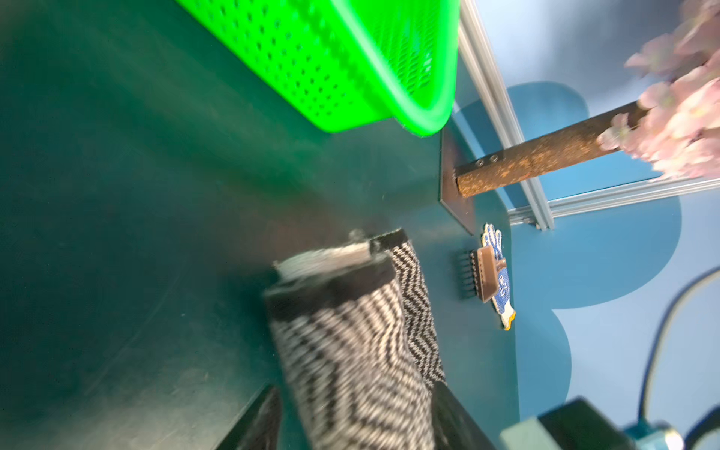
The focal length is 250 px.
distance from camera to pixel x=440, y=235 (centimeters) = 36.9
distance from camera to pixel x=251, y=351 (centimeters) = 15.6
distance from camera to pixel x=95, y=74 (centimeters) = 11.9
